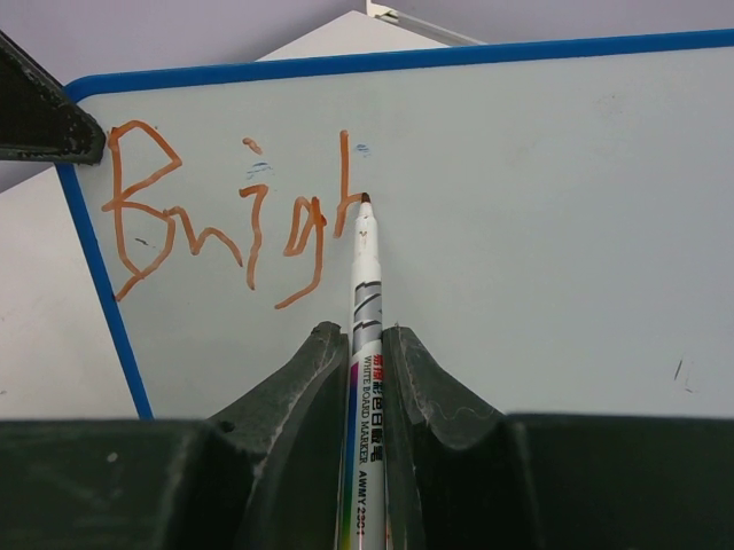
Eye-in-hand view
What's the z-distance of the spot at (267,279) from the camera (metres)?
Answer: 0.197 m
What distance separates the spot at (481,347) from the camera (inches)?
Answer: 8.2 in
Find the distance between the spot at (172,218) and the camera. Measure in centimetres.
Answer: 18.1 cm
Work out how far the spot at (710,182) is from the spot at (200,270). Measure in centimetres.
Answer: 19.6 cm
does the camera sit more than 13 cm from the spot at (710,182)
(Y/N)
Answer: Y
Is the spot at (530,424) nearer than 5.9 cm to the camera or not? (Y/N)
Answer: Y
